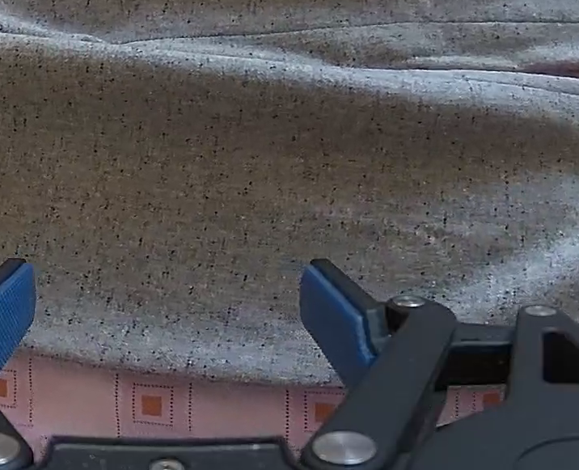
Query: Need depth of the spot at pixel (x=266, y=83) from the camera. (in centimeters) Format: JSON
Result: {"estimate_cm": 28.2}
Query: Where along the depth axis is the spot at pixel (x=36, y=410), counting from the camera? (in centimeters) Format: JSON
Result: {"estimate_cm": 28.2}
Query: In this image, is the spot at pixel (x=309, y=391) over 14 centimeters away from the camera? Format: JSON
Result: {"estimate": true}
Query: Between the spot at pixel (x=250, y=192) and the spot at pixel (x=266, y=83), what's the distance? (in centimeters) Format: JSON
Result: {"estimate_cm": 5.2}
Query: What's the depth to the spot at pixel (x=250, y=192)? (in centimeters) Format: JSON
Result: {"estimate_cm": 28.5}
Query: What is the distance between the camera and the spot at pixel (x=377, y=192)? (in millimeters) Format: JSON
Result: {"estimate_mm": 285}
